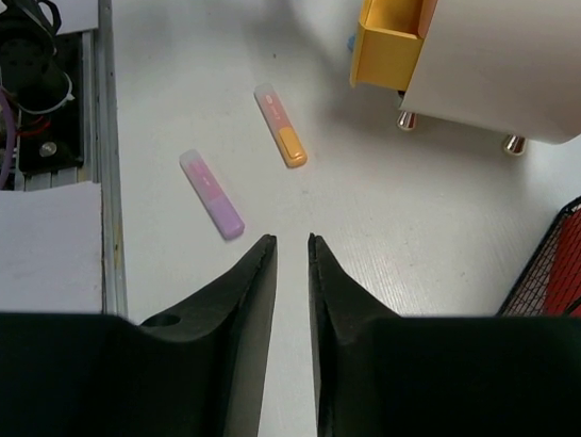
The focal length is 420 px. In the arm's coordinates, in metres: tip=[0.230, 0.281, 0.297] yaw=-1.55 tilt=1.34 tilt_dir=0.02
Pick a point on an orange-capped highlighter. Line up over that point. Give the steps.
Orange-capped highlighter: pixel (284, 134)
Going straight down, the gripper lands at: (299, 344)
Error right in the picture ≈ -0.021 m
Error up in the picture ≈ 0.225 m
Picture right, in the arm's axes = (cos(yaw), sin(yaw)) = (cos(-1.55), sin(-1.55)) = (0.021, -1.000)
Picture up, in the arm's axes = (-sin(yaw), cos(yaw)) = (1.000, 0.021)
Move = error right * picture right + error up * picture up = -0.021 * (0.021, -1.000) + 0.225 * (1.000, 0.021) = (0.225, 0.026) m
Target = tip + move = (0.230, 0.281) + (0.225, 0.026) = (0.455, 0.307) m
Length of the move = sqrt(0.225^2 + 0.026^2) = 0.226 m
Lined up to begin with (within 0.02 m)? 0.226 >= 0.02, so no
